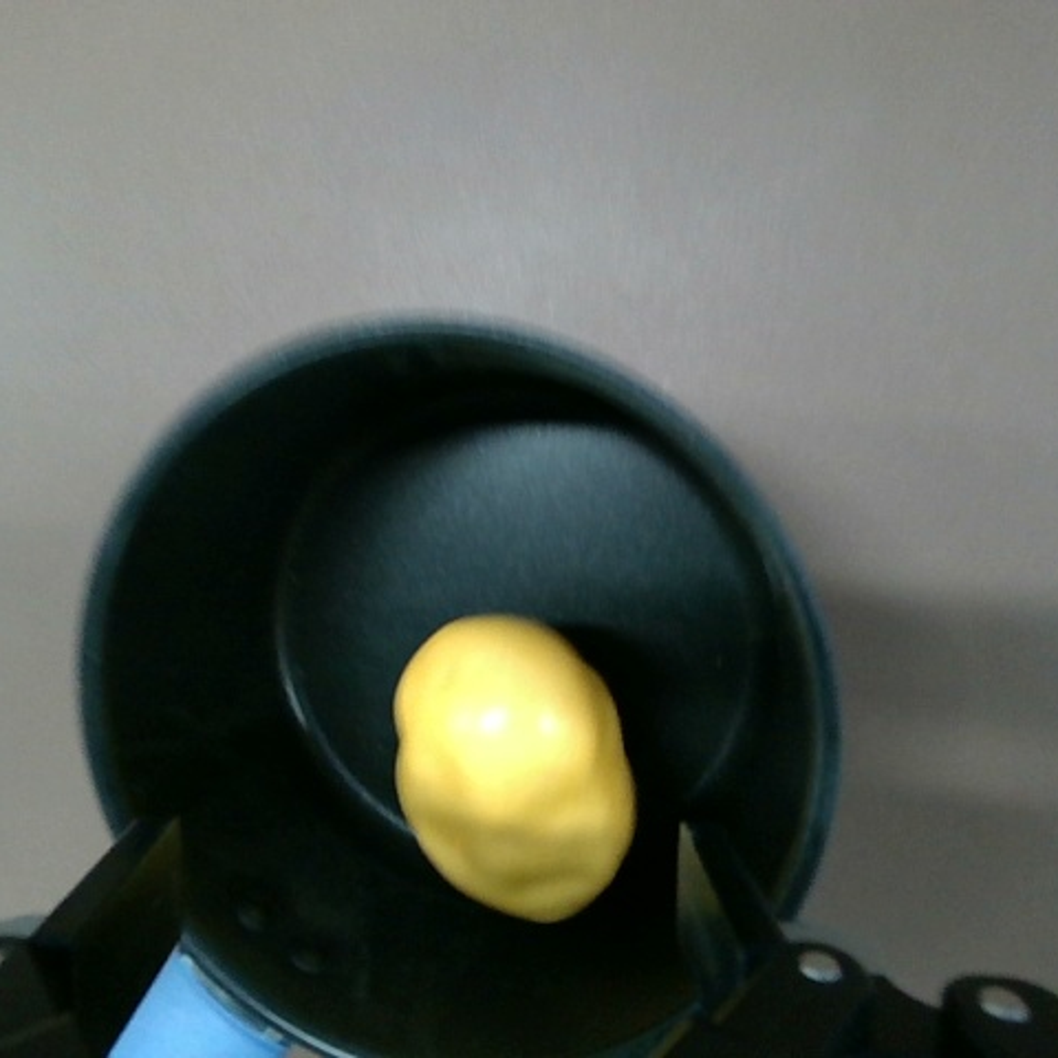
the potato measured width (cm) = 6.1
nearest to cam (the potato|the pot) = potato
